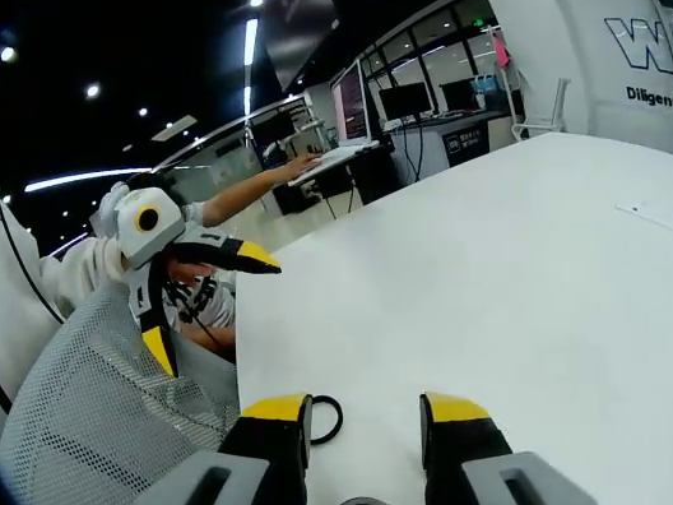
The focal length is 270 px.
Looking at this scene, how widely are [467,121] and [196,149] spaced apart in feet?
17.432

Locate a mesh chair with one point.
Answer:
(102, 426)

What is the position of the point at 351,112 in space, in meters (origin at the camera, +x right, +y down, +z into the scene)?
(0.038, -0.430, 0.750)

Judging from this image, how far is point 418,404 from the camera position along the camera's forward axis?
0.560ft

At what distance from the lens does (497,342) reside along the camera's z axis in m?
0.186

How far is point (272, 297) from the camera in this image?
0.403m

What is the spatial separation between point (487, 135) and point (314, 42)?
6.395ft

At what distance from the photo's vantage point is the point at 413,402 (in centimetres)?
17.5

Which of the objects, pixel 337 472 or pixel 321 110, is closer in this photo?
pixel 337 472

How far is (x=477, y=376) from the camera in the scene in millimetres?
168

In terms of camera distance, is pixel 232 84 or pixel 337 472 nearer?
pixel 337 472

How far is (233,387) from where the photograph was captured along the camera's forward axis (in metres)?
0.280

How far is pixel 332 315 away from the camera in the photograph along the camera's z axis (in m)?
0.309

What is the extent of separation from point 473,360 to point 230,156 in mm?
5864

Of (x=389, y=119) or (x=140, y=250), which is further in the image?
(x=389, y=119)

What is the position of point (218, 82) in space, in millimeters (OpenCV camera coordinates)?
(-1978, -2803, 3478)

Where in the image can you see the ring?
(325, 418)

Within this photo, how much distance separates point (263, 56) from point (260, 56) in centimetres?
6.4

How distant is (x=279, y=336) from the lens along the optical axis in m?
0.313
